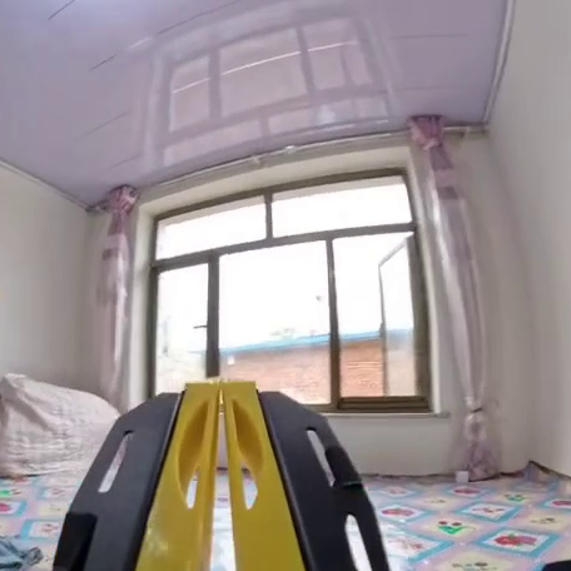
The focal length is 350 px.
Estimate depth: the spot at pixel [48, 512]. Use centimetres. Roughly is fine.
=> 107 centimetres
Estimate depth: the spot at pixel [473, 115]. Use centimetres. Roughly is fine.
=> 253 centimetres
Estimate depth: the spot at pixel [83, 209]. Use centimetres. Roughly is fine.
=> 325 centimetres
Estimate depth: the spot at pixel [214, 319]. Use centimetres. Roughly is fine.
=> 290 centimetres
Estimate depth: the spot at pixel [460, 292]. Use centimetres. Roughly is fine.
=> 223 centimetres
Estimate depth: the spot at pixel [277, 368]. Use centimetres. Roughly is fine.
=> 267 centimetres
